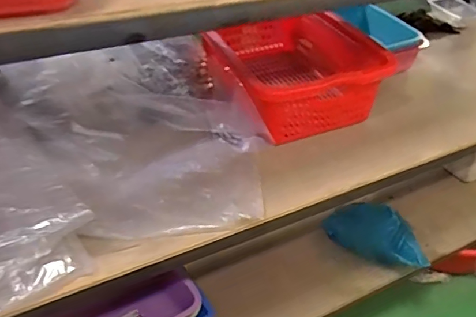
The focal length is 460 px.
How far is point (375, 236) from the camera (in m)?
1.088
